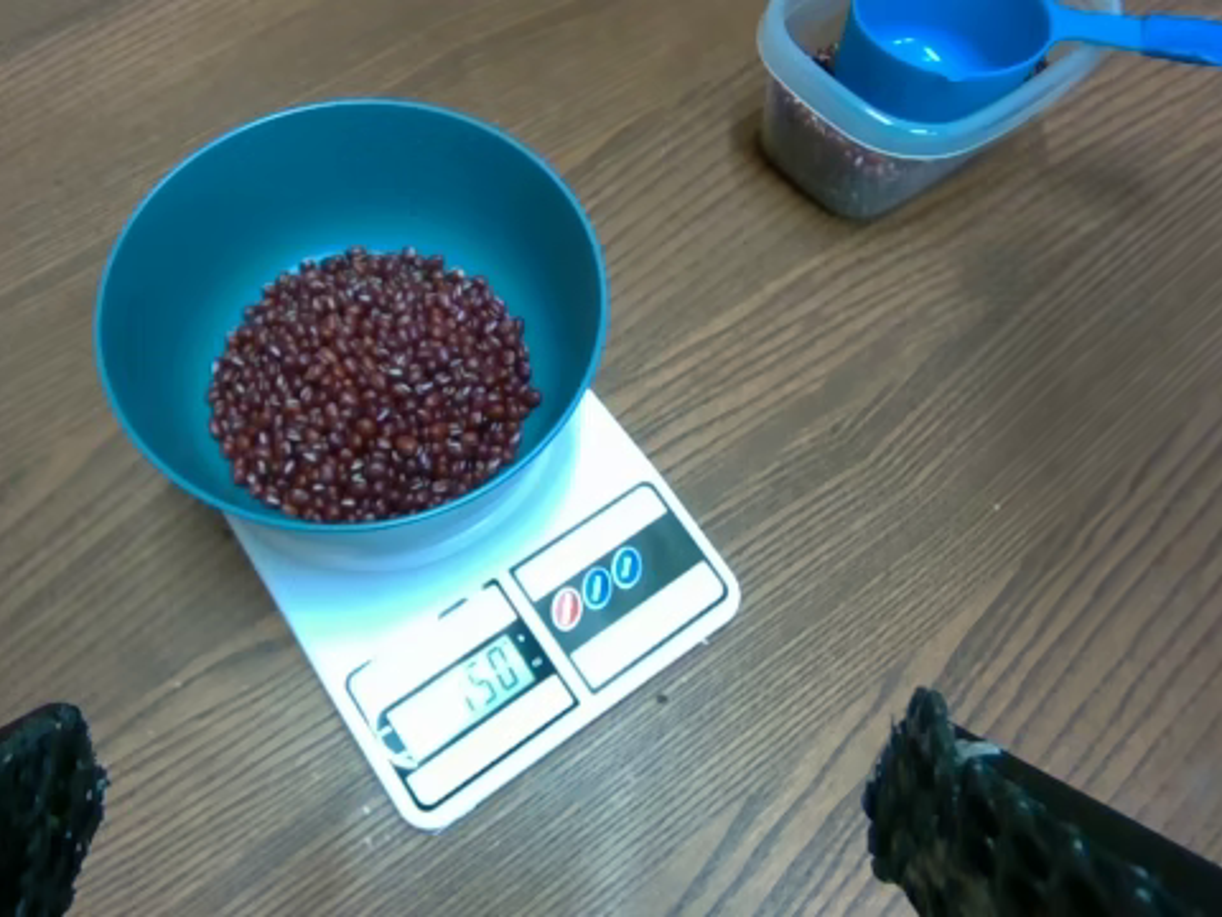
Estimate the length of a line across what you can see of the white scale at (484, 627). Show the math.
Actual size ≈ 15.0 cm
Edges: (325, 682), (659, 476)
Apparent size = √((659 − 325)² + (682 − 476)²) = 392 px
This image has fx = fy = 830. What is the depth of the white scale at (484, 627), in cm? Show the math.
Distance from the camera = focal length × actual size ÷ apparent size = 830 × 15.0 ÷ 392 = 31.8 cm
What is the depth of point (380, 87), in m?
0.450
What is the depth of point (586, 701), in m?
0.304
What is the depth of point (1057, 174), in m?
0.428
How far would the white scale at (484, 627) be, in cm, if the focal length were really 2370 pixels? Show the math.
Distance from the camera = focal length × actual size ÷ apparent size = 2370 × 15.0 ÷ 392 = 90.7 cm
